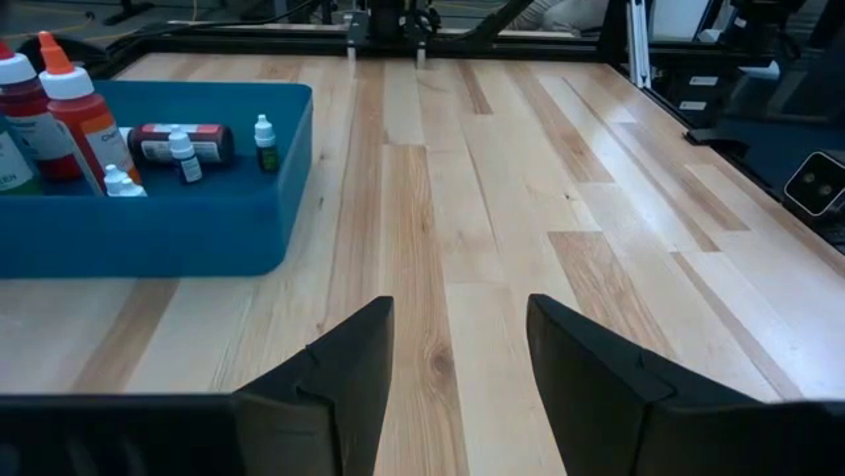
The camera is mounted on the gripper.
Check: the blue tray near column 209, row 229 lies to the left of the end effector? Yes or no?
Yes.
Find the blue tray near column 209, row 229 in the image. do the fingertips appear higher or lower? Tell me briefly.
The fingertips are lower in the image.
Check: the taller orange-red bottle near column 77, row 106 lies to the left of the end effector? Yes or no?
Yes.
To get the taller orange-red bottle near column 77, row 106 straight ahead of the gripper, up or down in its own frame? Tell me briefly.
You'd move up.
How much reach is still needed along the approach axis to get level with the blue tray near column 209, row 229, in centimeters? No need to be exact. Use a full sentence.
Measured along the approach axis, the fingertips are short of the blue tray near column 209, row 229 by 15 cm.
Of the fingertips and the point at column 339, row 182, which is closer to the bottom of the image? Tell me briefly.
The fingertips are closer to the bottom edge than the point at column 339, row 182.
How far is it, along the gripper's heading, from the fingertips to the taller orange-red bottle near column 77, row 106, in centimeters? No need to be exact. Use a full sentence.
The fingertips would come level with the taller orange-red bottle near column 77, row 106 after a forward move of 21 cm.
